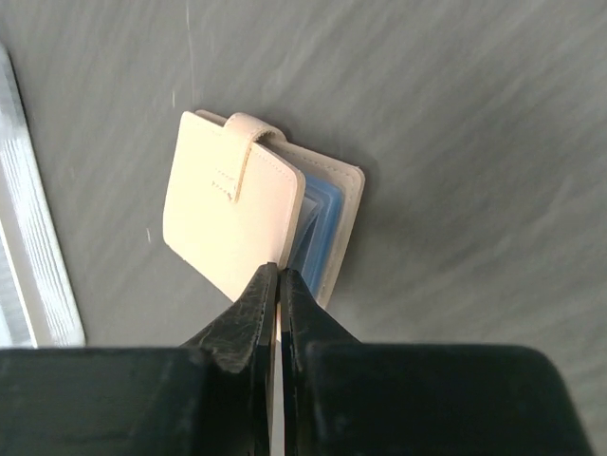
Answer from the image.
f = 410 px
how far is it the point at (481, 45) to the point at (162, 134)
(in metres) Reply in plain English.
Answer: Around 0.167 metres, point to point.
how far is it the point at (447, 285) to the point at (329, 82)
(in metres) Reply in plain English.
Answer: Around 0.092 metres, point to point.
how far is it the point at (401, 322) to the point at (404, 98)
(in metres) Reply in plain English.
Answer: Around 0.088 metres, point to point.
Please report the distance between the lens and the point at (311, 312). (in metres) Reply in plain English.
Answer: That's 0.098 metres.
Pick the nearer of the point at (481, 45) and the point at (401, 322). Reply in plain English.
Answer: The point at (481, 45) is closer to the camera.
